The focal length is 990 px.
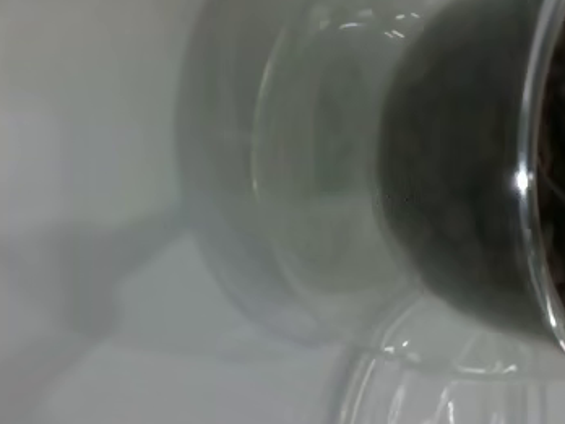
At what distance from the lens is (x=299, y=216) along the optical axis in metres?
0.237

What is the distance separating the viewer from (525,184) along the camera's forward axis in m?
0.160

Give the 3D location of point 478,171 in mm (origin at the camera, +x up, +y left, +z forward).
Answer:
(7, -33, 169)

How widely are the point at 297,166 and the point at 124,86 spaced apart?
50mm

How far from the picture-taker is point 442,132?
0.176m

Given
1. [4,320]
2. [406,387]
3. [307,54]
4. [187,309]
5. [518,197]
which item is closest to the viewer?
[518,197]

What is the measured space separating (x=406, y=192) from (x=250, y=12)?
2.54 inches

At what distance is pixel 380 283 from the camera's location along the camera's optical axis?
0.845 ft

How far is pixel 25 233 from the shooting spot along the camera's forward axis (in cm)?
18.9

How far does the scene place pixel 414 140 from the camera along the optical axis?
0.184 m

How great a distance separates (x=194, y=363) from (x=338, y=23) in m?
0.089

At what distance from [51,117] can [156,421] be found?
68mm

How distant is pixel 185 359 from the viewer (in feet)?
0.710

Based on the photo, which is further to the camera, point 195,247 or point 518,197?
point 195,247

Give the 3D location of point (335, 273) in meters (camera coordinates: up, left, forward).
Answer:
(-0.015, -0.013, 0.246)

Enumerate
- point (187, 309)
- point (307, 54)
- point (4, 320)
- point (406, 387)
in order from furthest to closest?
point (406, 387) > point (307, 54) > point (187, 309) > point (4, 320)

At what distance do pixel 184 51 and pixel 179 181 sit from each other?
2.8cm

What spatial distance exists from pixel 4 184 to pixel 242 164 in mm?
57

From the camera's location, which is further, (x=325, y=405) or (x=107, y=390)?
(x=325, y=405)

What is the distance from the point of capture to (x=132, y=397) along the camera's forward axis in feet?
0.680

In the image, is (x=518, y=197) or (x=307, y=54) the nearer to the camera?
(x=518, y=197)

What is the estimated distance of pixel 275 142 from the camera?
23.1cm

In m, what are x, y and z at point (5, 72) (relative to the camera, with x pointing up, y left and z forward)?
(0.026, 0.050, 0.185)
